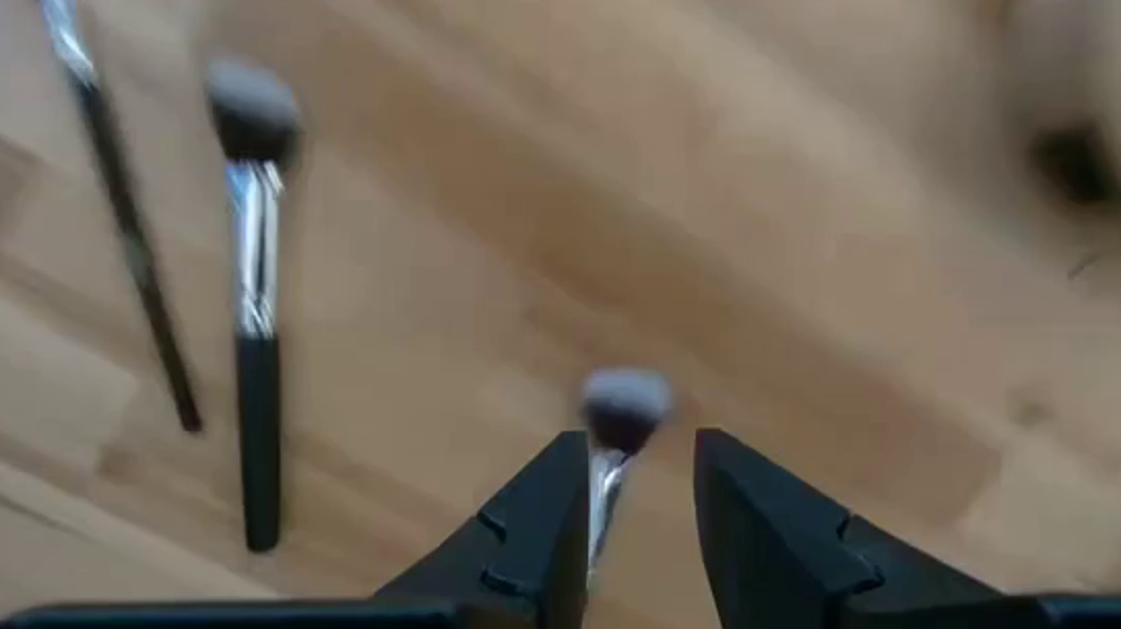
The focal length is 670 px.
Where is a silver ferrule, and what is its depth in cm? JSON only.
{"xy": [252, 176], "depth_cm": 18.5}
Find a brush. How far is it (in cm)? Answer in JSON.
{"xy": [252, 104], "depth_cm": 18.0}
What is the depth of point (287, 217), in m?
0.192
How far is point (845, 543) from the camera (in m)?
0.068
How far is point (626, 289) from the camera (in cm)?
20.6
